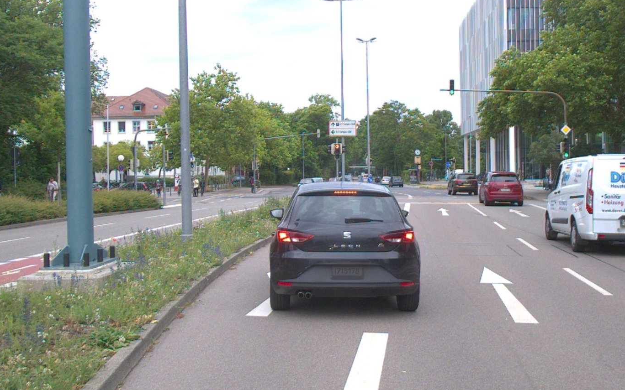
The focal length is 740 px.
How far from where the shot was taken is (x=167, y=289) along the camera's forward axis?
863cm

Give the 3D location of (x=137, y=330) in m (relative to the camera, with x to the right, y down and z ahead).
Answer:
(-1.59, 1.17, 6.79)

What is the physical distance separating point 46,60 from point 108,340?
117 feet

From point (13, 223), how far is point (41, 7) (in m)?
27.1

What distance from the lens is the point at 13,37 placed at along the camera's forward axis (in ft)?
132

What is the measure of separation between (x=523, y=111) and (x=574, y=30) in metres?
5.75

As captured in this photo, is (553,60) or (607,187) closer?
(607,187)

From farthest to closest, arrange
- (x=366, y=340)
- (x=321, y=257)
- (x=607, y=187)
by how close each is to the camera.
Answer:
(x=607, y=187) → (x=321, y=257) → (x=366, y=340)

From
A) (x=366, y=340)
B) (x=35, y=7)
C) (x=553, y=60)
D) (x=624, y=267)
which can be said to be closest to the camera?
(x=366, y=340)

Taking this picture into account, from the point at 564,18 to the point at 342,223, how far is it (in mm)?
49063

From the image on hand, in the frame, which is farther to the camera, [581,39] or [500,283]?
[581,39]

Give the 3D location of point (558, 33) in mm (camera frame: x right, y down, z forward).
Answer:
(15478, -9665, 45530)

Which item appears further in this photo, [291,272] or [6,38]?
[6,38]

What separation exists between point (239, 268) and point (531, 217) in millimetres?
17061

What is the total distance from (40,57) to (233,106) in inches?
1465

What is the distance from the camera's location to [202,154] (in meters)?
73.7

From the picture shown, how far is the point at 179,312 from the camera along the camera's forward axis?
27.1 feet

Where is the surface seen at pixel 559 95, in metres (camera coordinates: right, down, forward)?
(14.52, -5.57, 42.72)

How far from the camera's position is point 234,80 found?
260 ft

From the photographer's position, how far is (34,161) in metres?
43.6

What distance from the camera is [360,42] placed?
73.5m

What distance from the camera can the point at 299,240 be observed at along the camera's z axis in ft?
25.0

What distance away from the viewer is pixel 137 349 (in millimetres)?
6182
